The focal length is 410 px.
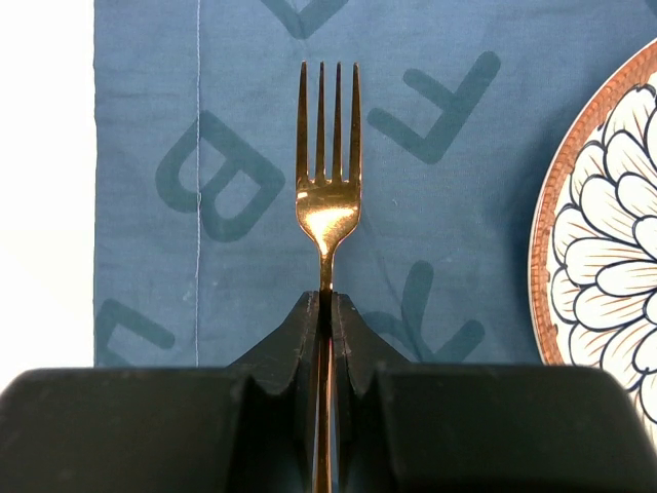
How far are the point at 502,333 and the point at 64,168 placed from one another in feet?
0.713

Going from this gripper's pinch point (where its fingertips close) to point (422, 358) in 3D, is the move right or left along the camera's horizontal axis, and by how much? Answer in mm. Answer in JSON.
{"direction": "right", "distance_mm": 43}

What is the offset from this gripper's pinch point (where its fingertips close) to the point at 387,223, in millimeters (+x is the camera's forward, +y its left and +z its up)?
(31, -28, 30)

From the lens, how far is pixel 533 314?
0.148m

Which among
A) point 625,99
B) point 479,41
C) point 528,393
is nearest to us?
point 528,393

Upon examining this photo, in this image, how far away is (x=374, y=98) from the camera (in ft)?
0.593

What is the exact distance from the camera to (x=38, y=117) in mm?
192

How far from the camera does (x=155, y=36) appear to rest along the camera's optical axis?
187 millimetres

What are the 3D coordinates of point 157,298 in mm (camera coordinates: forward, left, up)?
(188, 78, -25)

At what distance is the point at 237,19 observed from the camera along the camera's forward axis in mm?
185

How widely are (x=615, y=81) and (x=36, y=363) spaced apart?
277 mm

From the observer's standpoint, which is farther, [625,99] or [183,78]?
[183,78]

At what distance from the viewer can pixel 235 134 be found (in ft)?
0.607

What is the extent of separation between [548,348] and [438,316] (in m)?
0.045

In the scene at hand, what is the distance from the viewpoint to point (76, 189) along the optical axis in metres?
0.191

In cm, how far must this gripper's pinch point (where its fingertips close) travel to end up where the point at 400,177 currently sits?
6.8

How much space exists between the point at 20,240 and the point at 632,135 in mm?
280

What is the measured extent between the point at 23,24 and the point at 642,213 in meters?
0.296

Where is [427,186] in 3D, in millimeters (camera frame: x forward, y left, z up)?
(179, -46, 26)

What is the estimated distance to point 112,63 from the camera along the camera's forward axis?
0.189 metres

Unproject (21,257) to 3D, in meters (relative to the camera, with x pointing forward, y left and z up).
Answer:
(0.194, 0.147, -0.006)

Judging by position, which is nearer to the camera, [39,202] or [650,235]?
[650,235]

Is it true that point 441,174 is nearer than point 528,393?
No

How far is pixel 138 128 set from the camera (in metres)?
0.188

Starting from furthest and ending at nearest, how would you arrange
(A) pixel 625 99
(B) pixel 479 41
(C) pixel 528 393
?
(B) pixel 479 41
(A) pixel 625 99
(C) pixel 528 393

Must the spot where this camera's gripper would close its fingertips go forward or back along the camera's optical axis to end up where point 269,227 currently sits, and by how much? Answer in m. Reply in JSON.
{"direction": "forward", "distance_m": 0.035}

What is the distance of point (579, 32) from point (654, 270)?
10.9cm
